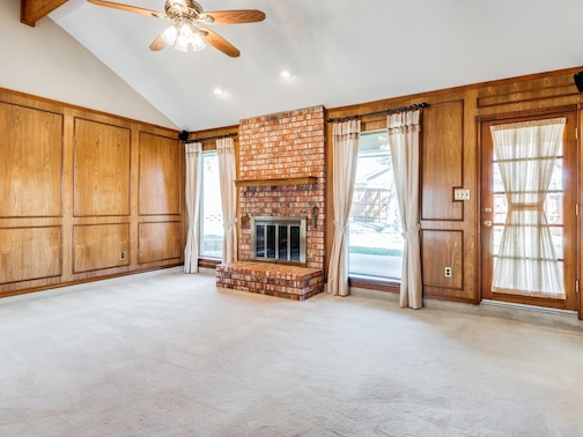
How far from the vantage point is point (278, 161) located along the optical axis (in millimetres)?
5429

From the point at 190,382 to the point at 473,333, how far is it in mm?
2679

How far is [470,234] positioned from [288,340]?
2.51 meters

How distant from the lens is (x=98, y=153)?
5.31 meters

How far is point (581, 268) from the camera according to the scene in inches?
137

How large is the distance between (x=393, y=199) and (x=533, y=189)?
1587mm

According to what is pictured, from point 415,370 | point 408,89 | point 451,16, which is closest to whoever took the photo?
point 415,370

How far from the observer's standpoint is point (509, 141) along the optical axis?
3865 mm

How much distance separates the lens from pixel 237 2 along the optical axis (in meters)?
3.80

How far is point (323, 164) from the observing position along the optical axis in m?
5.06

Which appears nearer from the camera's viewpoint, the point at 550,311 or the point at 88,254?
the point at 550,311

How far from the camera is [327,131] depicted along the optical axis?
5.06 metres

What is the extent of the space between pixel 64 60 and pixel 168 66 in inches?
56.1

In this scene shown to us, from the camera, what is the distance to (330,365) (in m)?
2.66

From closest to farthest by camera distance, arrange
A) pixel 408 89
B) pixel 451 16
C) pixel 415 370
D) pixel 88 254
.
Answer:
1. pixel 415 370
2. pixel 451 16
3. pixel 408 89
4. pixel 88 254

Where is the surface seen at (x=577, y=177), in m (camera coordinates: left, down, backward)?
(-2.94, -0.42, -3.52)

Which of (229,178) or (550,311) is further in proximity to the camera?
(229,178)

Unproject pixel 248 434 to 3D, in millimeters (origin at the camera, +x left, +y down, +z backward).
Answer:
(233, 1159, -1850)

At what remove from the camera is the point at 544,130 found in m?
3.69

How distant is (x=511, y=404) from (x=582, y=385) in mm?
687

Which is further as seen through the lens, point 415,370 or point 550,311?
point 550,311

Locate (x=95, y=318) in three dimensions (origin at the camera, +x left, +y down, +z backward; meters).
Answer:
(2.18, 1.11, -3.82)

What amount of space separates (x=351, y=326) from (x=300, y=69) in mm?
3237
